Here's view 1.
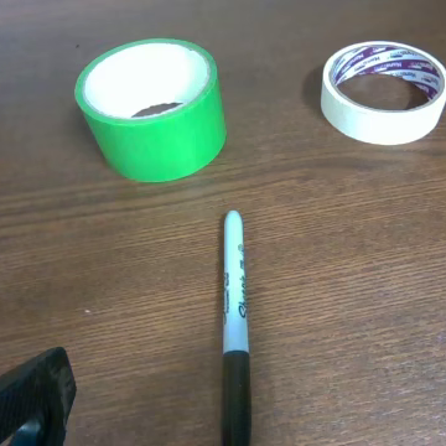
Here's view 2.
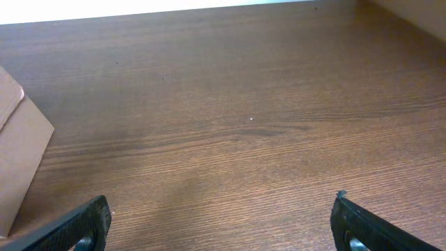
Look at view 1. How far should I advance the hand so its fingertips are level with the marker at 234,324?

Approx. 8.7 cm.

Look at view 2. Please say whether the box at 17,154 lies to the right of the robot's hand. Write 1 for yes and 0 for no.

0

